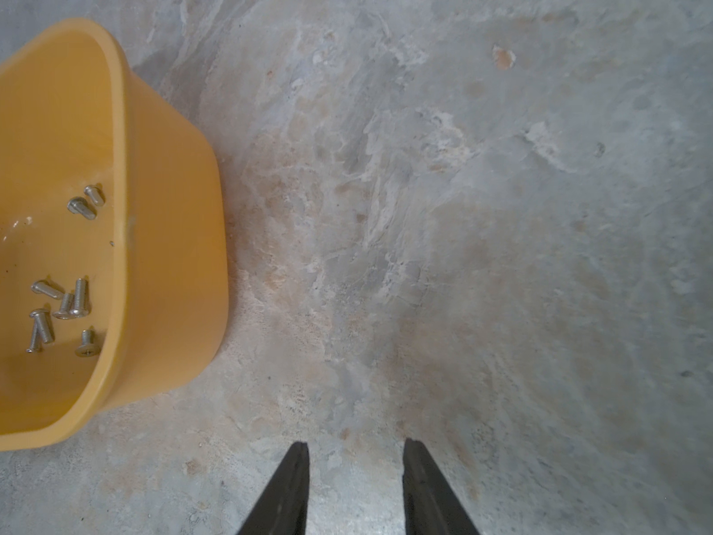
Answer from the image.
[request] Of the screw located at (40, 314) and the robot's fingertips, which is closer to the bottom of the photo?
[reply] the robot's fingertips
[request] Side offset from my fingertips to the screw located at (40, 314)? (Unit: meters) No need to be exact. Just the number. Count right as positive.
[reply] -0.23
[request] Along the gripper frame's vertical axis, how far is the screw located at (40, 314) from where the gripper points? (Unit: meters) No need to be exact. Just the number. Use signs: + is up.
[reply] -0.03
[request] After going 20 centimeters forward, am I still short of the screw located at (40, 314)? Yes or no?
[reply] no
